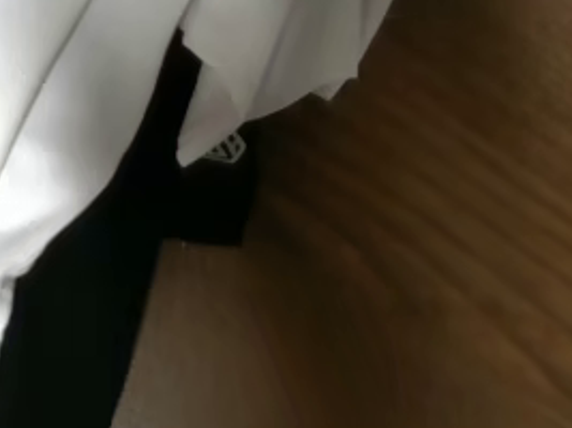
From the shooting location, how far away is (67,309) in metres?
0.227

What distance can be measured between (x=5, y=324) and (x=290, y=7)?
140mm

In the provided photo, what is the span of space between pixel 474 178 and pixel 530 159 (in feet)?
0.081

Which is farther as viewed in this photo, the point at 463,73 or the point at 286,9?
the point at 463,73

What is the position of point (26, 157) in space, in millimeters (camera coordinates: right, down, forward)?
(-80, -17, 213)

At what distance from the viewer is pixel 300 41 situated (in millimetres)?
237

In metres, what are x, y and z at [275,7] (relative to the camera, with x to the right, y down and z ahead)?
(-0.004, -0.066, 0.229)

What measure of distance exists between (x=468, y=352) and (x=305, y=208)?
0.083 metres

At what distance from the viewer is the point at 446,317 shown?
0.264 m

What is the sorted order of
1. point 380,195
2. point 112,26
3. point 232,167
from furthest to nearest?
point 380,195
point 232,167
point 112,26

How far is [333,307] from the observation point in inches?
10.05

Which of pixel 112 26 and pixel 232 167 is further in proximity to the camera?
pixel 232 167

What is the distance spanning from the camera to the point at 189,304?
9.63 inches

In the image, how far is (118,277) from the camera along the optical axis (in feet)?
0.765

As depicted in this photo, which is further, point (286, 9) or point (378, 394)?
point (378, 394)

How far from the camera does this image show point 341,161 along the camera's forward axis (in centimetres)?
26.0

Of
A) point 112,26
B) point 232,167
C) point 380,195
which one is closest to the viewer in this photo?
point 112,26

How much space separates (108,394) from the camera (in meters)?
0.234

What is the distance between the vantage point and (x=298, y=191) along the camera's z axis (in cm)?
25.6

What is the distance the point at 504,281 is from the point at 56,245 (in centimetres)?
16.6

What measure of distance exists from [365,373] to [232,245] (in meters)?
0.069

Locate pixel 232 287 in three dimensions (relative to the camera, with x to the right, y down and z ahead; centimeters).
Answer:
(-2.0, 2.7, 24.8)

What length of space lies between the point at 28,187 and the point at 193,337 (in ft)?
0.251
